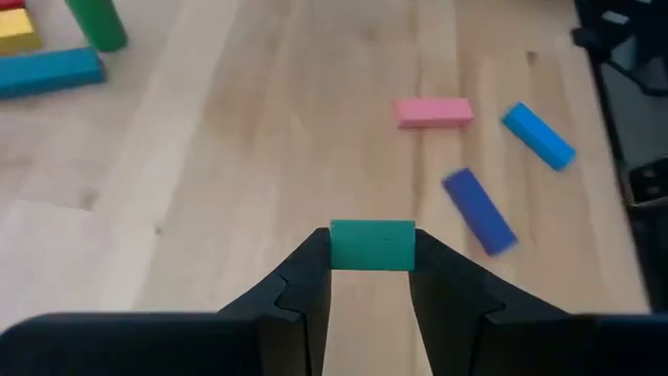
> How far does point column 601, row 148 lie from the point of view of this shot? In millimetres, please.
369
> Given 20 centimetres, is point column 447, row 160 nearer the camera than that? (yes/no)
No
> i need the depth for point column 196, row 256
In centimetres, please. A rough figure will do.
23
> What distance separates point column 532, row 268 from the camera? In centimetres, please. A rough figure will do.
29
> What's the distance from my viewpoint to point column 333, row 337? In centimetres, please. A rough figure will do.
23
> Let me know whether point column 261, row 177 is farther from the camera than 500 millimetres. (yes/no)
No
